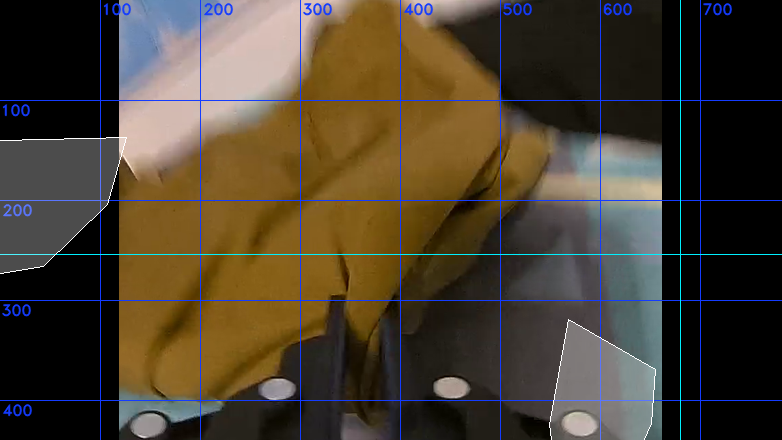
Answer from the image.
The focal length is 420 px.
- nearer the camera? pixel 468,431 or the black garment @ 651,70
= pixel 468,431
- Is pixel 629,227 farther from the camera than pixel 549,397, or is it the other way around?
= pixel 629,227
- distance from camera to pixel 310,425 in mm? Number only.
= 72
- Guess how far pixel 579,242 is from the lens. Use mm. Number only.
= 179
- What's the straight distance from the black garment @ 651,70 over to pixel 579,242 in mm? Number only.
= 98
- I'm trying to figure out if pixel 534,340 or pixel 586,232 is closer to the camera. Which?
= pixel 534,340
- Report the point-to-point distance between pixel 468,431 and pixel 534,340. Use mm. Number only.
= 99
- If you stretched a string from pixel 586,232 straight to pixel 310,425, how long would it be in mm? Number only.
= 154
